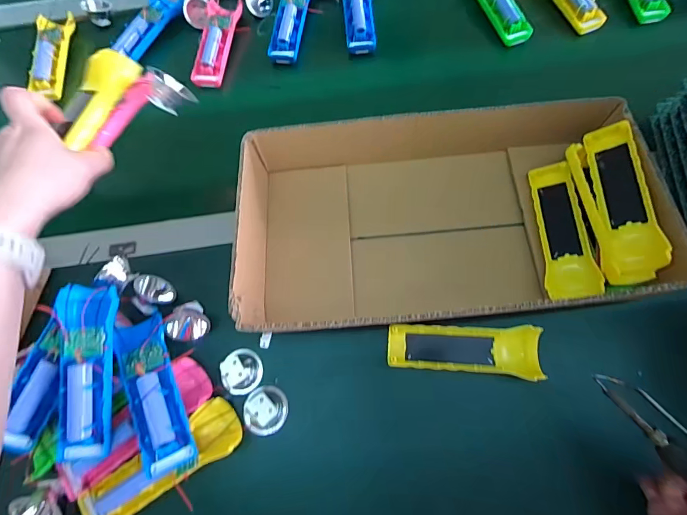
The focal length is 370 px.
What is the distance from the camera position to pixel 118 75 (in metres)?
0.388

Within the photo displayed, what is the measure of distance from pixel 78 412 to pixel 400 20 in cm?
70.9

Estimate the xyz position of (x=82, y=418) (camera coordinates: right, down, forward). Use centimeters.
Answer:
(-23.3, 14.5, 34.2)

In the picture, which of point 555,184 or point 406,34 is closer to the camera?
point 555,184

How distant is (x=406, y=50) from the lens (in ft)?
2.115

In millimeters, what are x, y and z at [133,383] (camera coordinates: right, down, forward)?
(-198, 119, 359)

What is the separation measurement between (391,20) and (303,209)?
1.393 ft

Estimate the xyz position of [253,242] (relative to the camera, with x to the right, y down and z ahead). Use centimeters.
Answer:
(-9.7, -1.7, 40.9)

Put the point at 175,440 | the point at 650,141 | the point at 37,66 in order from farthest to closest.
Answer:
the point at 37,66
the point at 650,141
the point at 175,440

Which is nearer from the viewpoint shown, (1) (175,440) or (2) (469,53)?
(1) (175,440)

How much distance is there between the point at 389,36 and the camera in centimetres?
65.6

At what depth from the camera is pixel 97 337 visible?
14.08 inches

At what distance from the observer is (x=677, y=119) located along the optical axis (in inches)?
15.68

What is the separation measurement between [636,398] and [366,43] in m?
0.544

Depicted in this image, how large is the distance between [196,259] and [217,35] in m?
0.339

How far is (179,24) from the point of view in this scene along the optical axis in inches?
23.62

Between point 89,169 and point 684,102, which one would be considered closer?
point 89,169

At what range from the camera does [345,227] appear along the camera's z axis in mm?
443

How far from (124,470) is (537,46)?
0.707m

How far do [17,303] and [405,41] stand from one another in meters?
0.648

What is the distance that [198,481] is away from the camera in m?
0.388

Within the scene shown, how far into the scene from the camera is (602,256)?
35.3 cm

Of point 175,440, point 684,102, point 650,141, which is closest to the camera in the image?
point 175,440
